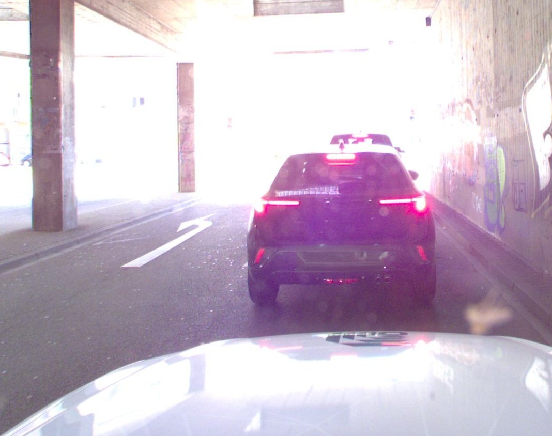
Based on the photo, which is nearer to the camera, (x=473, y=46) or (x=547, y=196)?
(x=547, y=196)

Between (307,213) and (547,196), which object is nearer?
(307,213)

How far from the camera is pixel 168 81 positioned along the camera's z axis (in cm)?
4798

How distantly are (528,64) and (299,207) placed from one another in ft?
10.9

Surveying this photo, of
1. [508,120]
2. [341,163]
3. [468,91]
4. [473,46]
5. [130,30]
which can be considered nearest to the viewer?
[341,163]

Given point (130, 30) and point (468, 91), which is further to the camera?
point (130, 30)

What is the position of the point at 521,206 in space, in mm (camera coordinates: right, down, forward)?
(3091, -134, 5914)

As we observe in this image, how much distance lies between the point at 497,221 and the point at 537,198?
1731mm

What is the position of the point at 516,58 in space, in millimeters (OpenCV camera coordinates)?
(3074, -1998, 5785)

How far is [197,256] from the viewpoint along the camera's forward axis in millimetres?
7355

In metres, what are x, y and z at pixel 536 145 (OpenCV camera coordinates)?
(2.98, -0.80, 5.25)

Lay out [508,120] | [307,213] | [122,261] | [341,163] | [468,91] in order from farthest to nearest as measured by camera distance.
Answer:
[468,91]
[122,261]
[508,120]
[341,163]
[307,213]

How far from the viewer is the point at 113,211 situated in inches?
476

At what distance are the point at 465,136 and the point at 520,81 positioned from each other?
11.0ft

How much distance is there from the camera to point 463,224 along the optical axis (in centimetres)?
835

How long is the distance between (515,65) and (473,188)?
304 centimetres

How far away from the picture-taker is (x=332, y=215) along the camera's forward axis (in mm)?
4337

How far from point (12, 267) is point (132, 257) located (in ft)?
4.53

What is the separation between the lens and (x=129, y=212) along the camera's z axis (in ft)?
38.8

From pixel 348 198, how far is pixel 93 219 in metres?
7.66

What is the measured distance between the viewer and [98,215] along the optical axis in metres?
11.4

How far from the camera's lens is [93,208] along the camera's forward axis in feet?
44.6

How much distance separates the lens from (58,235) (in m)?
8.90
